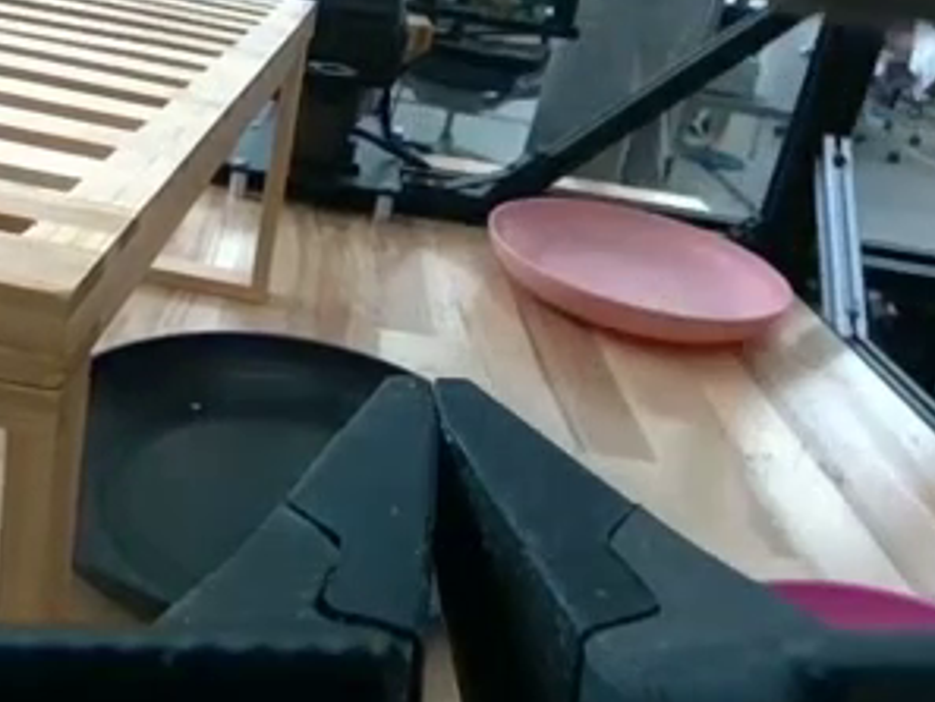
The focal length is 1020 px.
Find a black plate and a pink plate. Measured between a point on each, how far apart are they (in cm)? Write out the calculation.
Black plate: pixel (218, 407), depth ≈ 45.9 cm
Pink plate: pixel (637, 272), depth ≈ 72.2 cm
Gap across the image ≈ 26.9 cm
Depth gap = 72.2 − 45.9 = 26.3 cm
Distance = √(gap across the image² + depth gap²) = √(26.9² + 26.3²) = 37.6 cm
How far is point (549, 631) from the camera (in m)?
0.065
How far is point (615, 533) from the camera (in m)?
0.070
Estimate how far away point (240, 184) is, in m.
0.749
